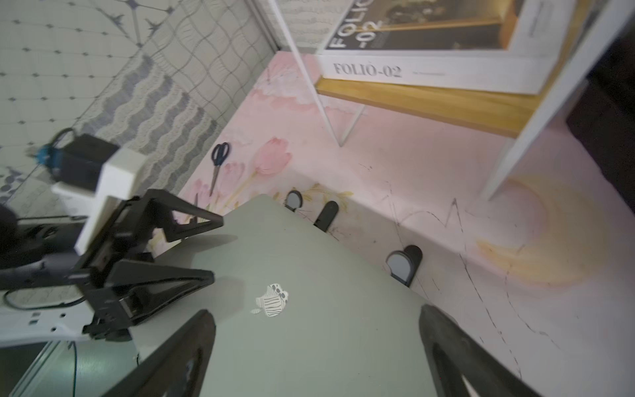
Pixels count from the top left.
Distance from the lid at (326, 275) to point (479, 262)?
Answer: My estimate is 24.5 cm.
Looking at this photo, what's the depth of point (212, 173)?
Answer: Approximately 65.6 cm.
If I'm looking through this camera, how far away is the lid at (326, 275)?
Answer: Its depth is about 24.4 cm.
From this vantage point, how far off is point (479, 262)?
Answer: The depth is 32.8 cm.
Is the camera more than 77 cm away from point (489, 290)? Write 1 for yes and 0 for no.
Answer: 0
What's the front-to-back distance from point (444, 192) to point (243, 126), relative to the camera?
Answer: Around 30.0 cm, I think.
